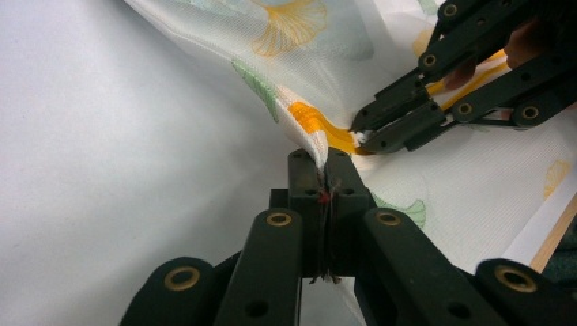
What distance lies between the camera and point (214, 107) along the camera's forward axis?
5.50 inches

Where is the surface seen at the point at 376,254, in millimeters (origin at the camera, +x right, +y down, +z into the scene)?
(19, 20, 63)

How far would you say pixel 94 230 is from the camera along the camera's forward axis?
112 millimetres

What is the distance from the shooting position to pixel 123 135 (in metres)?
0.131

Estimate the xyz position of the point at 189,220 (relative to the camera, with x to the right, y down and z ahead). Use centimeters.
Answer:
(-4.2, 2.4, 12.4)

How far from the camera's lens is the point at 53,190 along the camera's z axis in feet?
0.373

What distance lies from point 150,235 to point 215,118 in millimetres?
58

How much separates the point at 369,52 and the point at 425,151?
7.5 centimetres

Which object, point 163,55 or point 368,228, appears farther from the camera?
point 163,55

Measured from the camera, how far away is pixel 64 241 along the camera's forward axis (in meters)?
0.108

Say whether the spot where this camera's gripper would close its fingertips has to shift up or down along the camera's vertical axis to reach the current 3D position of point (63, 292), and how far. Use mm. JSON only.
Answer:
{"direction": "down", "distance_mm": 38}

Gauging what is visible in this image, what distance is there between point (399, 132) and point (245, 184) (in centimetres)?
8.6

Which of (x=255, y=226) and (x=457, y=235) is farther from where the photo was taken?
(x=457, y=235)

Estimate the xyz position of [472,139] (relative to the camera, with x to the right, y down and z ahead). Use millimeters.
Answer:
(120, -16, 192)

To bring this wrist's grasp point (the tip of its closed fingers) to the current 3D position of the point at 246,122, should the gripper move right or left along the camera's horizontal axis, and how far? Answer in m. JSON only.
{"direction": "left", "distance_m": 0.029}

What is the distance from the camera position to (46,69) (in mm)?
133

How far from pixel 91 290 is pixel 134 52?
0.364 ft

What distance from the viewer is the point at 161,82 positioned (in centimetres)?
14.5

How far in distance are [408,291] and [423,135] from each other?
0.121 meters

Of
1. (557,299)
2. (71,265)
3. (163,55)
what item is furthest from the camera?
(163,55)

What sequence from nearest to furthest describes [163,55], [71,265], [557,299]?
[557,299] → [71,265] → [163,55]

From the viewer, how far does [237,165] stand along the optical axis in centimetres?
13.2

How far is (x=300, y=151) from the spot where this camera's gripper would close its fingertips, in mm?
13

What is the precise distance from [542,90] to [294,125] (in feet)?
0.405

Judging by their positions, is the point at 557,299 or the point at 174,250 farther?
the point at 174,250

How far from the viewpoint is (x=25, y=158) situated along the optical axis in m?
0.115

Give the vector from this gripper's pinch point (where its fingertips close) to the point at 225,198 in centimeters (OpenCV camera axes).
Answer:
(-3.8, 0.9, 1.9)
